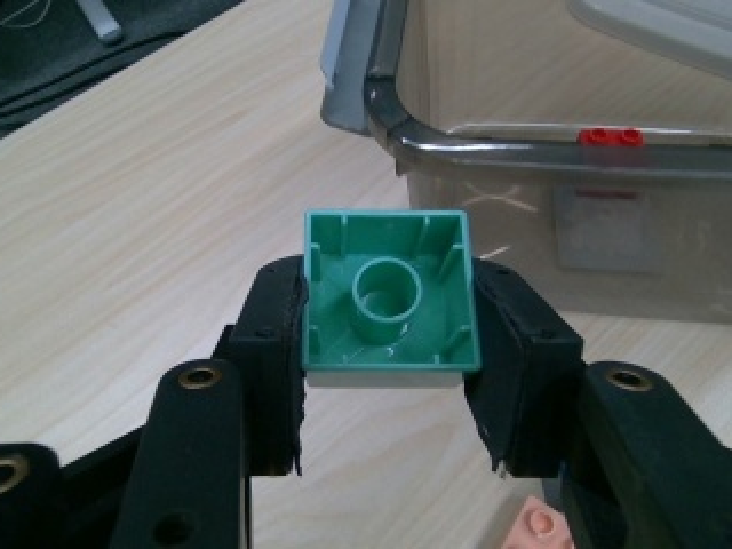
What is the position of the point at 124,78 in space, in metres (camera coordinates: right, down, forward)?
(-0.189, -0.154, 0.378)

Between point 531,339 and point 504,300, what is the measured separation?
0.54 inches

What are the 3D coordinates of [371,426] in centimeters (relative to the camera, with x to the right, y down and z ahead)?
(0.2, 7.2, 23.5)

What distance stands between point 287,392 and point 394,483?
0.544 ft

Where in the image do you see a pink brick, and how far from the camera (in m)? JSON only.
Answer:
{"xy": [540, 527], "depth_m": 0.191}

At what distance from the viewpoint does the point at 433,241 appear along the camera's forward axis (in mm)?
113

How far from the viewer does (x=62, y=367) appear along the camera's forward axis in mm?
261

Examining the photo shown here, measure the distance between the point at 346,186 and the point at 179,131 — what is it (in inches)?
5.24

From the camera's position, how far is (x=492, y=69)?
34.8cm

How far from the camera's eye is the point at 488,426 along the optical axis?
88 mm

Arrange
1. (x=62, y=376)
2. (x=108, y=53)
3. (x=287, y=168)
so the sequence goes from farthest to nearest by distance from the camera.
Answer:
(x=108, y=53) → (x=287, y=168) → (x=62, y=376)

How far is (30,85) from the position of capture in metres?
1.356

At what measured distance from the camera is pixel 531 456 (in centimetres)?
8.0

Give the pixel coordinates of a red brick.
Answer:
(609, 136)

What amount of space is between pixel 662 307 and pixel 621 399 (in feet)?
0.707

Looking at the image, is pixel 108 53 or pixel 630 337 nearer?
pixel 630 337

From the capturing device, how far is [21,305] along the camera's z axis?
28.2 cm

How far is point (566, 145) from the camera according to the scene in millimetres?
143

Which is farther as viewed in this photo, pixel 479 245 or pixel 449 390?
pixel 479 245
